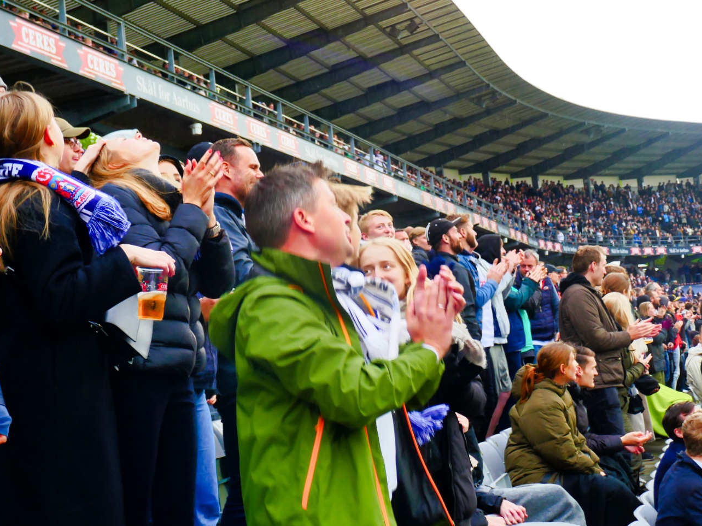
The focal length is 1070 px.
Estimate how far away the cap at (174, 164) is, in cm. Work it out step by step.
Endpoints: (159, 163), (182, 163)
Actual span ≈ 11.3 cm
Span in pixels = 182 − 159 = 23 px
Depth = focal length × actual span / span in pixels = 1070 × 11.3 / 23 = 525.7 cm
